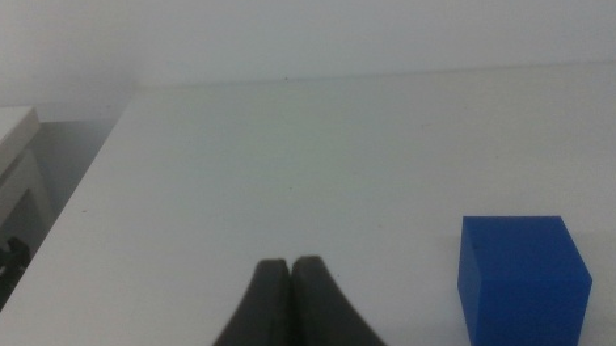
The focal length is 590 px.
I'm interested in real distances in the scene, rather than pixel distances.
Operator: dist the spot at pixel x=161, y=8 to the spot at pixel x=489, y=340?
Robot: 0.44 m.
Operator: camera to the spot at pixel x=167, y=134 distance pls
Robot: 0.54 m.
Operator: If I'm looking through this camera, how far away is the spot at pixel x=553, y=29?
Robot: 0.60 m.
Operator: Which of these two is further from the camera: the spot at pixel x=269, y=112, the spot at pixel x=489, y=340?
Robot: The spot at pixel x=269, y=112.
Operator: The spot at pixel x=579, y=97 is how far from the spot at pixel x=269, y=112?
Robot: 0.28 m.
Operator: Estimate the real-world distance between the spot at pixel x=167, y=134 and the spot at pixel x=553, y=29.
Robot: 0.39 m.
